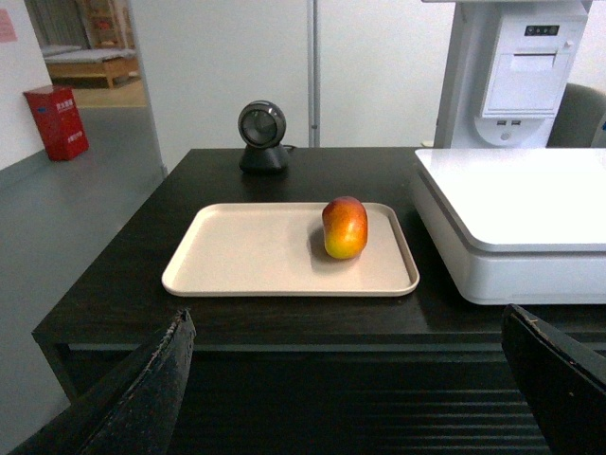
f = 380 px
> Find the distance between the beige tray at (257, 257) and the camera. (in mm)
502mm
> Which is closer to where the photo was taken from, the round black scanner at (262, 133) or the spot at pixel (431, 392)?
the spot at pixel (431, 392)
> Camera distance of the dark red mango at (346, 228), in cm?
47.2cm
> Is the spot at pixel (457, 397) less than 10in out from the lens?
no
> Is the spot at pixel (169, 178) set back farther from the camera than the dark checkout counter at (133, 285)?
yes
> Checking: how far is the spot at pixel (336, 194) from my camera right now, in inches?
26.3in
